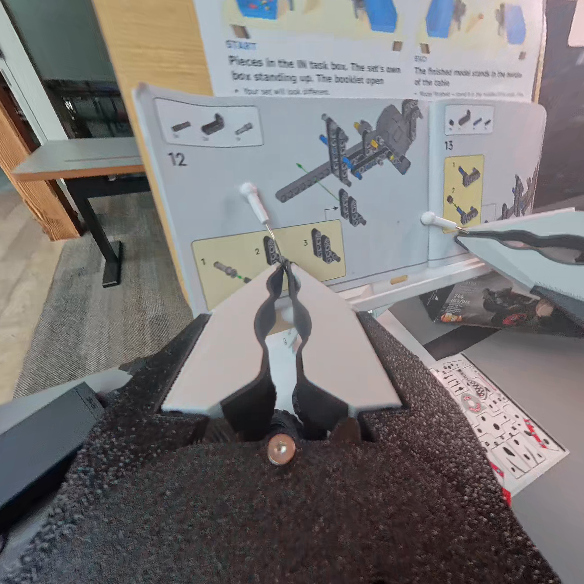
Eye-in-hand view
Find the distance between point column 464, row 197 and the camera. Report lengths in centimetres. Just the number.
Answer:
20.3
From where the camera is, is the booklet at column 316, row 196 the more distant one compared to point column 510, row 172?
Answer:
no
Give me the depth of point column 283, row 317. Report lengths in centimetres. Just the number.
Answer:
16.5
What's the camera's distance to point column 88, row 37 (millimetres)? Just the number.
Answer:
2205
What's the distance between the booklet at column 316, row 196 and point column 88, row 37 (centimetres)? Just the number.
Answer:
354.4
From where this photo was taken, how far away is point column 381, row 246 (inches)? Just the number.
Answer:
7.4
